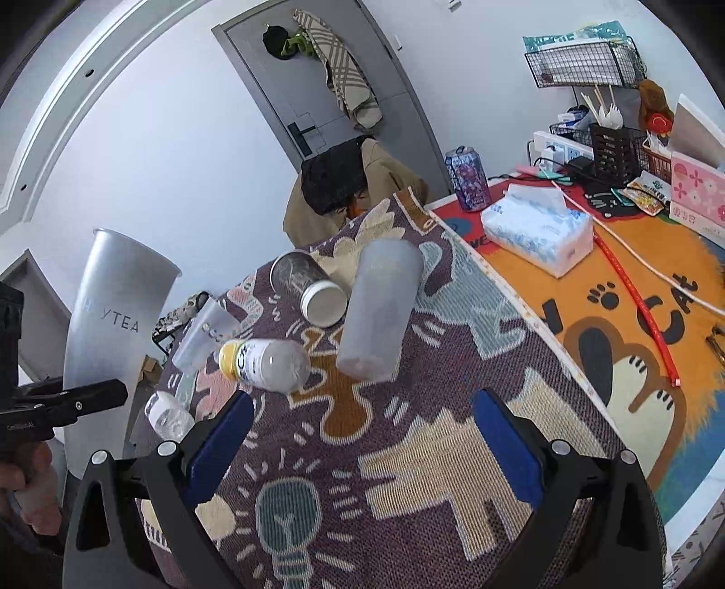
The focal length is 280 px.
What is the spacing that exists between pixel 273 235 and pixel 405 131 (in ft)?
3.676

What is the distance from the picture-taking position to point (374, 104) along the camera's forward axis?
127.0 centimetres

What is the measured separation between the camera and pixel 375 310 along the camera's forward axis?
0.285m

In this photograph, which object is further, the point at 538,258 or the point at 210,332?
the point at 210,332

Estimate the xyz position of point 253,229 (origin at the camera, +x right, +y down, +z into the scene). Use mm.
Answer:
(-732, -543, 1717)

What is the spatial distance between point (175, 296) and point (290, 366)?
2.087m

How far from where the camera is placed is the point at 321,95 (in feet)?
4.244

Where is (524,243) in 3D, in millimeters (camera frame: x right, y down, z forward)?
(199, -82, 292)

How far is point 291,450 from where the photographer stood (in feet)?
0.863

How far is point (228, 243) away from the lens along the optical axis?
1728mm

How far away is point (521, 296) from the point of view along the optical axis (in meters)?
0.284

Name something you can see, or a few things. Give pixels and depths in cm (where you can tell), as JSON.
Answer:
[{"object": "tissue pack", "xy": [539, 231], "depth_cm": 26.5}, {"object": "yellow-capped bottle", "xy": [268, 363], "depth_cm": 29.9}, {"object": "white lid", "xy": [325, 305], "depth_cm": 37.3}, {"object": "small clear cup", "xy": [204, 331]}, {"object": "patterned cloth", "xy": [408, 453], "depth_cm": 21.1}, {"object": "soda can", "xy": [469, 179], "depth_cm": 42.0}]

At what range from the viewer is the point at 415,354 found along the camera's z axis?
0.948ft

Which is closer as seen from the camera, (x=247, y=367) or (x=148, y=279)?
(x=148, y=279)

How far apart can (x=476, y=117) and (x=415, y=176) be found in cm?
59.3

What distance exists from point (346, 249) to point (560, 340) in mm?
410

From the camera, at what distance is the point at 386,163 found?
0.798 meters

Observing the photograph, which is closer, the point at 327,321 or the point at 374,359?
the point at 374,359
